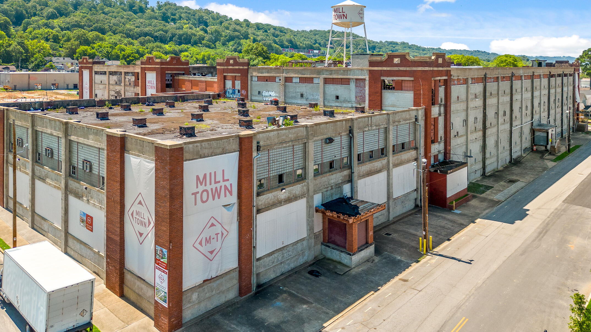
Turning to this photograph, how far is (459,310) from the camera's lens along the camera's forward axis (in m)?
27.1

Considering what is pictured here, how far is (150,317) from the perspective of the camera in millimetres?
26562

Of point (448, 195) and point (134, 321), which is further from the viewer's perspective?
point (448, 195)

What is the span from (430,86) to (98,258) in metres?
35.9

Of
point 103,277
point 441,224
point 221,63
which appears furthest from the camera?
point 221,63

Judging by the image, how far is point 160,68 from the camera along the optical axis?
75000 mm

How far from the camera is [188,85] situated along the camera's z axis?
76.2 meters

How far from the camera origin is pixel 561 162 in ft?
225

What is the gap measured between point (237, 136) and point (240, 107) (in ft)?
80.4

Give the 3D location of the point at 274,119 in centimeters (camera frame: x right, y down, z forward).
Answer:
(-172, -387, 3603)

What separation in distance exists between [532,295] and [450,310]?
6540 millimetres

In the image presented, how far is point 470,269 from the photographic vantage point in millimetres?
32719

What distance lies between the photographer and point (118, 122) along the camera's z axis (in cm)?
3806

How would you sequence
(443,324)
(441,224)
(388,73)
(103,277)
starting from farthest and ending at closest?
(388,73) > (441,224) > (103,277) > (443,324)

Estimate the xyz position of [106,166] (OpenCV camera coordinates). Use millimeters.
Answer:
(-12550, 9, 28812)

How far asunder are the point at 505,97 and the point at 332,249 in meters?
45.1

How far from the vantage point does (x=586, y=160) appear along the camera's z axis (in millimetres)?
69688

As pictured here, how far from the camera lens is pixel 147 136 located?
103 ft

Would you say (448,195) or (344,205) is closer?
(344,205)

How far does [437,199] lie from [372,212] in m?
15.6

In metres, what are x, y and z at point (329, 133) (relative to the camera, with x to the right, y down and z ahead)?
(2.74, -2.62, 35.25)

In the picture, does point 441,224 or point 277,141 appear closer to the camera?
point 277,141

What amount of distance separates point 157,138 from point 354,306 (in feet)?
57.7
